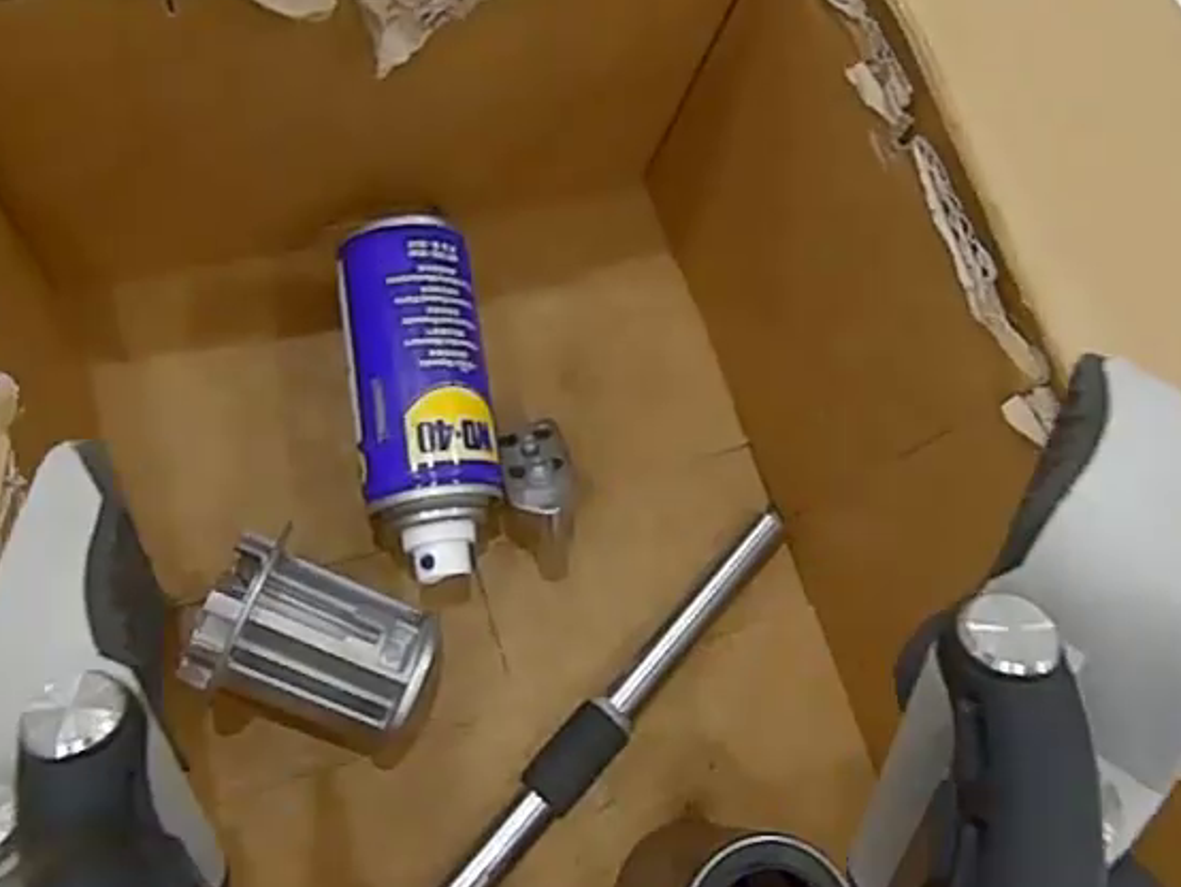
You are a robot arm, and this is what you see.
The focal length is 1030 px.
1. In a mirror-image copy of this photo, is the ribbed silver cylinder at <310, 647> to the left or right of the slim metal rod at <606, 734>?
right
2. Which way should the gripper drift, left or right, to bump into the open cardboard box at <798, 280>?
right
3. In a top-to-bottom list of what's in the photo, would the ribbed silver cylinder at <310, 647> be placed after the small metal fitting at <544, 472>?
yes
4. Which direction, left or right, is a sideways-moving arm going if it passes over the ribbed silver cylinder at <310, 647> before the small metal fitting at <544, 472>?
right
